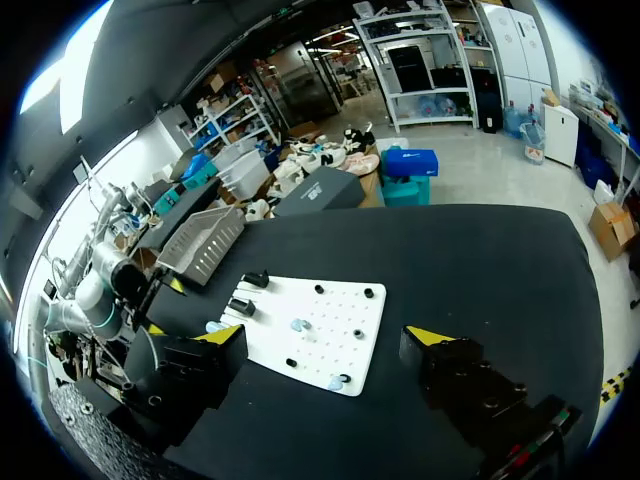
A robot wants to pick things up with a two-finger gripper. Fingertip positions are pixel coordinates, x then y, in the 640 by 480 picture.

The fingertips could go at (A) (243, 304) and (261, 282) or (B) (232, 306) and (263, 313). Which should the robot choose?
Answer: B

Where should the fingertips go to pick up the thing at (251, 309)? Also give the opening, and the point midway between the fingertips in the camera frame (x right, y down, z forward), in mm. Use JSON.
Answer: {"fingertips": [[239, 324], [253, 295]], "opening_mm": 61, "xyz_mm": [-141, 106, 352]}

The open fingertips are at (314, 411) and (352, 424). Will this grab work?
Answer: No

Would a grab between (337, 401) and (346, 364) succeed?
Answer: Yes

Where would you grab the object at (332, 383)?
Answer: [[327, 380], [357, 385]]

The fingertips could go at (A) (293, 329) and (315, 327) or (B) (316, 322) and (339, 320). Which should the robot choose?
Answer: A

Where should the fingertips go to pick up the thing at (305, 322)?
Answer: [[286, 331], [322, 329]]

